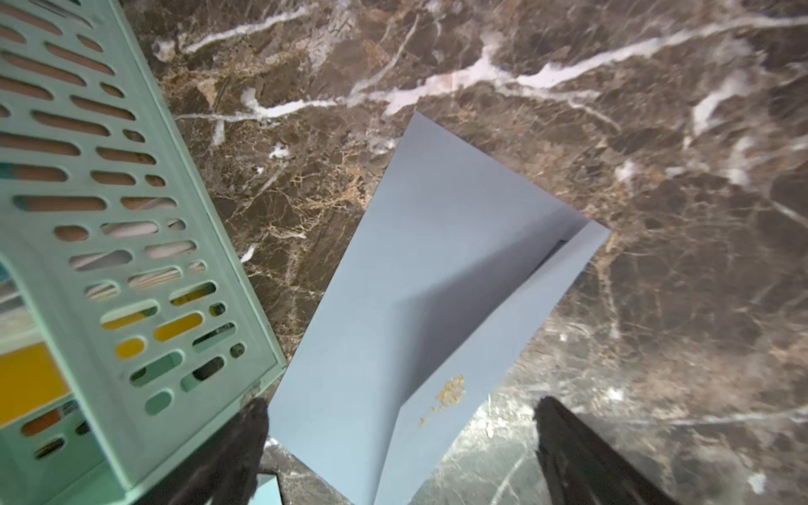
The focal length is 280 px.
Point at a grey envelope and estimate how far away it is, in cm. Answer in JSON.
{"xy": [467, 255], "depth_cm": 15.1}
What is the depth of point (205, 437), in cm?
12.7
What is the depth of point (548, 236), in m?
0.142
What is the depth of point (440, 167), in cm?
14.6
